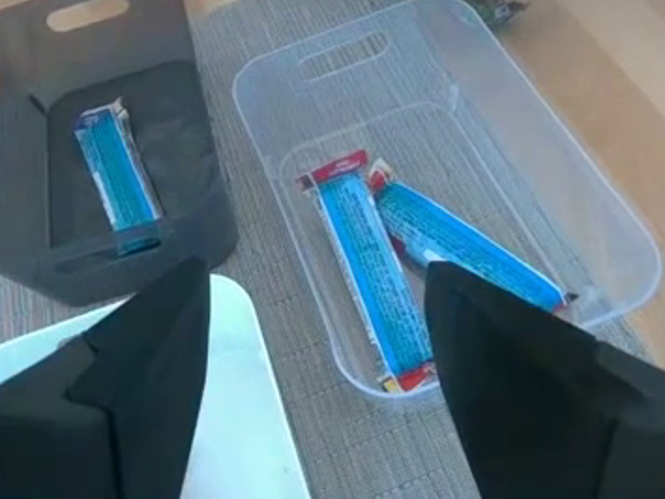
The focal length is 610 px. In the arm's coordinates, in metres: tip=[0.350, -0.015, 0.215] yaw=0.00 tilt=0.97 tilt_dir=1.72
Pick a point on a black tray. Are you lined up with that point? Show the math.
Black tray: at (27, 45)
Where the gripper would land if lowered straight down: (386, 491)
Error right in the image ≈ -0.216 m
Error up in the image ≈ 0.282 m
Image right, in the arm's axes = (cos(yaw), sin(yaw)) = (cos(0.00), sin(0.00)) = (1.000, 0.000)
Image up, in the arm's axes = (-sin(yaw), cos(yaw)) = (0.000, 1.000)
Move = error right * image right + error up * image up = -0.216 * (1.000, 0.000) + 0.282 * (0.000, 1.000) = (-0.216, 0.282) m
Target = tip + move = (0.350, -0.015) + (-0.216, 0.282) = (0.134, 0.267) m
Length of the move = sqrt((-0.216)^2 + 0.282^2) = 0.355 m
Lined up (within 0.02 m)? 0.355 >= 0.02, so no
